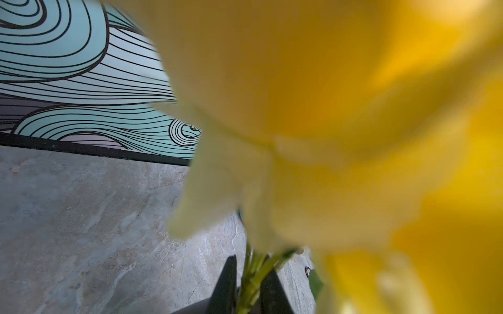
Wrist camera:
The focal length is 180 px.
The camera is 32.5 cm above the work surface.
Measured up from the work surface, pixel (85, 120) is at 3.8 cm.
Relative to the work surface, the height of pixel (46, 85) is 8.5 cm.
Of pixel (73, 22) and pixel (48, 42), pixel (73, 22) is higher.
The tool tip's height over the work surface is 25.1 cm.
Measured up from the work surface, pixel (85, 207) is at 0.0 cm.
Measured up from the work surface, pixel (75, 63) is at 13.2 cm.
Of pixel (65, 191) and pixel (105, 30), pixel (105, 30) is higher.
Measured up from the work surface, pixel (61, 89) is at 8.6 cm.
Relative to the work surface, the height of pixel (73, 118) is 3.8 cm.
